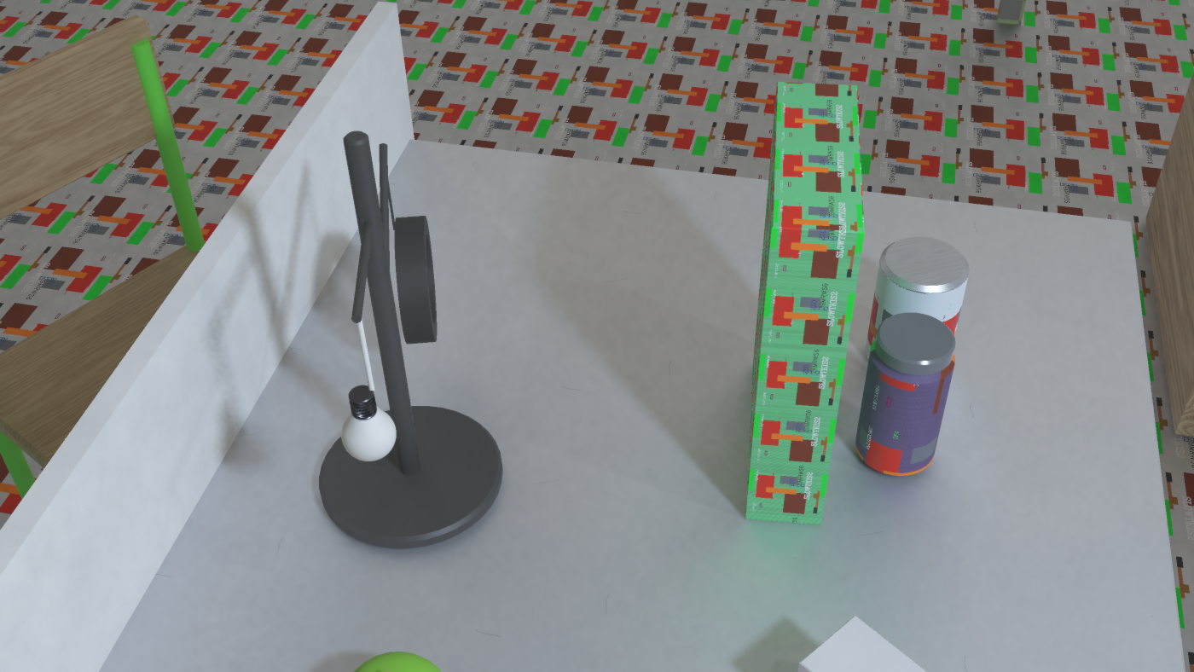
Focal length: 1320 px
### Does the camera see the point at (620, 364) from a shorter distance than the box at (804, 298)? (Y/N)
N

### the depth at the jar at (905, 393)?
The z-distance from the camera to the jar at (905, 393) is 39.8 inches.

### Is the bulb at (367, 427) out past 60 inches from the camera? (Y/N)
N

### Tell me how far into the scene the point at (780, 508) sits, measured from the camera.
Seen from the camera, the point at (780, 508) lies at a depth of 40.8 inches.

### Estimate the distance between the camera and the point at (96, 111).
The camera is separated from the point at (96, 111) by 72.1 inches.

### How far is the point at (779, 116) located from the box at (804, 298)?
The estimated distance from the box at (804, 298) to the point at (779, 116) is 5.8 inches.

